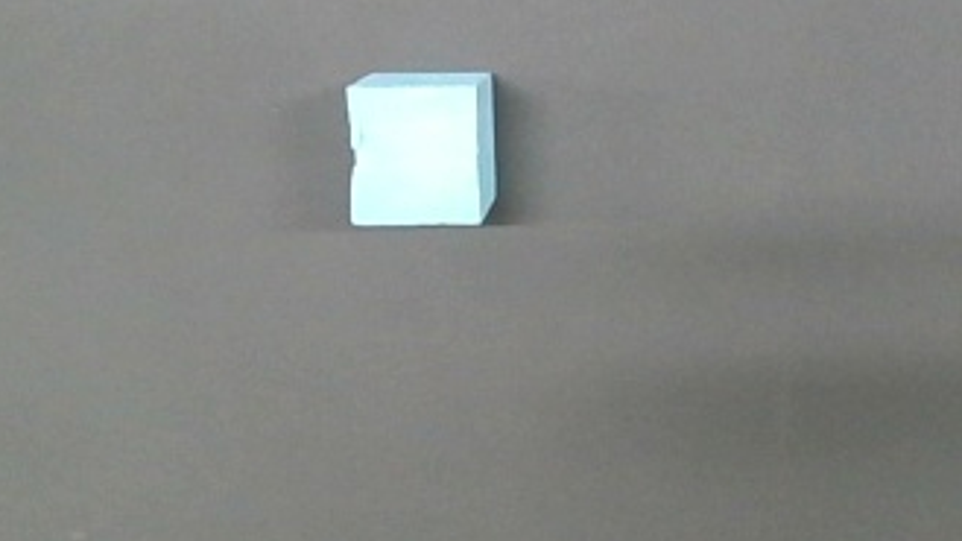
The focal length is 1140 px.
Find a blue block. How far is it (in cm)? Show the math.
Pixel: (419, 124)
Endpoints: (421, 74), (421, 223)
Apparent size = 223 - 74 = 149 px
Actual size ≈ 6.5 cm
Distance from the camera = focal length * actual size / apparent size = 1140 * 6.5 / 149 = 49.7 cm
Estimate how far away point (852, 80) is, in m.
0.544
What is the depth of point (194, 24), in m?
0.541
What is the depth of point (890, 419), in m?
0.585
